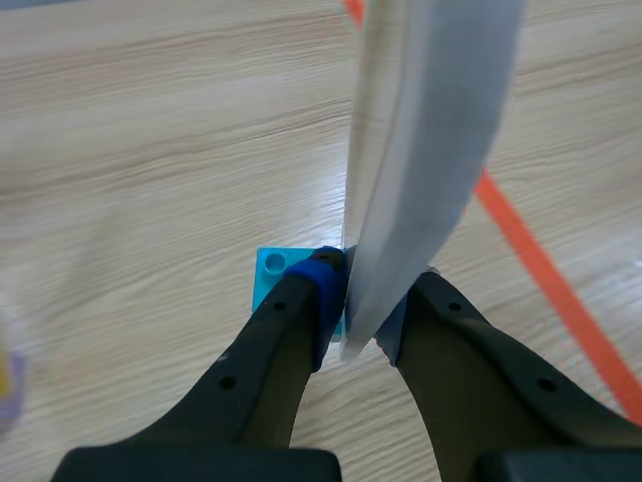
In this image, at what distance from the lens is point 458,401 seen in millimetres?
103

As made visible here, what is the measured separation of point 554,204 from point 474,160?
0.845ft

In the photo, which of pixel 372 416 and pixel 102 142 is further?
pixel 102 142

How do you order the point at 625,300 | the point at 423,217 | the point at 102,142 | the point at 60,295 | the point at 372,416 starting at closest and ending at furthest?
the point at 423,217 → the point at 372,416 → the point at 60,295 → the point at 625,300 → the point at 102,142

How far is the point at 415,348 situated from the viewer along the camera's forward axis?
0.420ft

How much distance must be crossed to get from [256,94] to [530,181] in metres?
0.227

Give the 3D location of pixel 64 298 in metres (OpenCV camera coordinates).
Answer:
(-0.153, 0.029, 0.230)

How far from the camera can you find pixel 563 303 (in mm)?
247

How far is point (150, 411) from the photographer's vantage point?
20.3cm

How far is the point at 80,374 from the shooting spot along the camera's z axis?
0.210 meters

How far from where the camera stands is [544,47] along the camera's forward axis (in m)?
0.384

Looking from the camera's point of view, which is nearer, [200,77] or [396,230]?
[396,230]

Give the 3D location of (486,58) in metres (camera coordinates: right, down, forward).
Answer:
(0.025, -0.030, 0.060)

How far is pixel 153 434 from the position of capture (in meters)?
0.071

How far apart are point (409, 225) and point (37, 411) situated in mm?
219

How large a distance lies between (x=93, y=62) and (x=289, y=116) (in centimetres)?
17.8

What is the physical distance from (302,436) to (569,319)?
0.577 ft

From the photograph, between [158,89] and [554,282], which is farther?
[158,89]

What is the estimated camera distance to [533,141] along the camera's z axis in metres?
0.318

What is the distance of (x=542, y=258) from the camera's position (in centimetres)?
26.3

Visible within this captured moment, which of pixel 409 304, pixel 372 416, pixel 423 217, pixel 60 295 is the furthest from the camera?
pixel 60 295

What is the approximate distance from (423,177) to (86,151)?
0.290m

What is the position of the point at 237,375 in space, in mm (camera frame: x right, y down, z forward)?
(-19, 28, 87)
